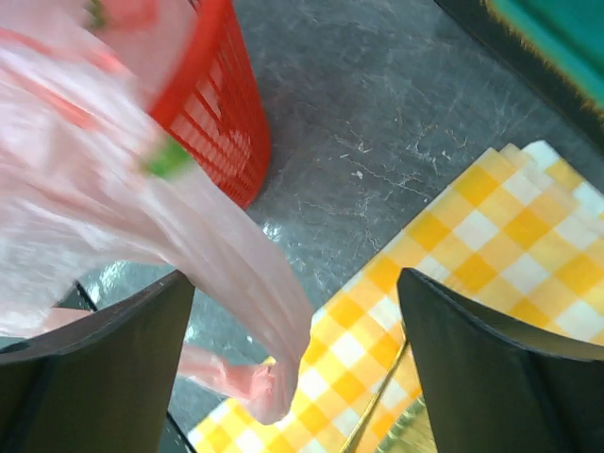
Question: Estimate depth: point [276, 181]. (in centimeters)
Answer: around 37.3 centimeters

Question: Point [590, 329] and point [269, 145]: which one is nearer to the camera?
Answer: point [590, 329]

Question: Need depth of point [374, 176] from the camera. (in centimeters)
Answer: around 33.7 centimeters

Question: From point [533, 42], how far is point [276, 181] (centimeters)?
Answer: around 24.2 centimeters

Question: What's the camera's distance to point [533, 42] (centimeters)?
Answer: around 27.5 centimeters

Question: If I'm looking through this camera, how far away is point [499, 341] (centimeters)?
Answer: around 7.8 centimeters

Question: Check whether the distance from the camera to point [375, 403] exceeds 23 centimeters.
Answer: yes

